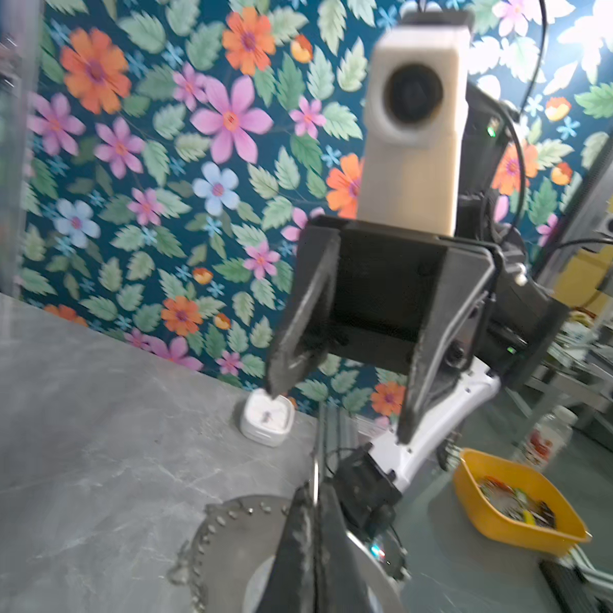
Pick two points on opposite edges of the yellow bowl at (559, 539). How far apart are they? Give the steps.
Actual size ≈ 26.5 cm
Opposite edges: (454, 486), (585, 526)
Apparent size = √((585 - 454)² + (526 - 486)²) = 137 px
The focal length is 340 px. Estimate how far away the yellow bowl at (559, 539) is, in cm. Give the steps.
Distance = focal length × actual size / apparent size = 340 × 26.5 / 137 = 65.8 cm
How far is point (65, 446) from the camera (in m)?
0.474
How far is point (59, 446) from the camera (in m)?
0.471
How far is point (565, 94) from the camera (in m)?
0.583
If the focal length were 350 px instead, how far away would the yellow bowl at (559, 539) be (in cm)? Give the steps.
Distance = focal length × actual size / apparent size = 350 × 26.5 / 137 = 67.7 cm
